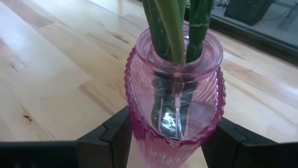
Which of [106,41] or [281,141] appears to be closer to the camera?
[281,141]

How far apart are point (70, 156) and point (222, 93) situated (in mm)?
70

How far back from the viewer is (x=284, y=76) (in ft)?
0.69

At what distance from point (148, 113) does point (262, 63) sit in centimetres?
23.7

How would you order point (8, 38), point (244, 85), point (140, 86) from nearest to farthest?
point (140, 86) < point (244, 85) < point (8, 38)

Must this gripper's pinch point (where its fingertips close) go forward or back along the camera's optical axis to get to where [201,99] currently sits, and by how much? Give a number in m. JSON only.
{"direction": "back", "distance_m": 0.035}

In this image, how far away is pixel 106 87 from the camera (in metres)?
0.17

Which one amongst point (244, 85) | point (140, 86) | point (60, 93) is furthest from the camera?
point (244, 85)

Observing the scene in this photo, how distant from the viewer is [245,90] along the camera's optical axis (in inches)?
7.40

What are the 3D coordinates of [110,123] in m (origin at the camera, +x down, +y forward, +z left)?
(0.019, 0.074, 0.019)

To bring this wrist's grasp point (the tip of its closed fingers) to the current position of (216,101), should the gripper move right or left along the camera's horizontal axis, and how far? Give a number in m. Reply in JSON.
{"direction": "right", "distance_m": 0.023}

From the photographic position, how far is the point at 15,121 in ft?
0.45

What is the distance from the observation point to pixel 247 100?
0.18 m

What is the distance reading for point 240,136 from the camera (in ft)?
0.20

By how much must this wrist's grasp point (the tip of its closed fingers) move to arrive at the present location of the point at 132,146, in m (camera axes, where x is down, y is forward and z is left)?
(0.036, 0.023, 0.025)

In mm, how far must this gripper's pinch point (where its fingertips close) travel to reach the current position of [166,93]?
38

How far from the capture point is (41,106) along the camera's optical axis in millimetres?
150

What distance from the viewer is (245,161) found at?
5.6cm

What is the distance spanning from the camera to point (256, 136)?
63 mm

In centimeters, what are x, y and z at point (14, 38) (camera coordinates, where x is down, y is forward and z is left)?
(-6.7, 21.7, 19.6)

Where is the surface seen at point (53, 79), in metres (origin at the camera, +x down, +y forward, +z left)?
(-0.007, 0.174, 0.112)

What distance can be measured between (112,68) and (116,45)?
50 millimetres

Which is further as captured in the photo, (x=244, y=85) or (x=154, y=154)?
(x=244, y=85)

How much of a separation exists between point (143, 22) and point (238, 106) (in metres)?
0.21

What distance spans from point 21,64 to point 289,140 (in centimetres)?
31.0

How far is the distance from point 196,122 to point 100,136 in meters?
0.04

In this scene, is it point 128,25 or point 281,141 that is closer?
point 281,141
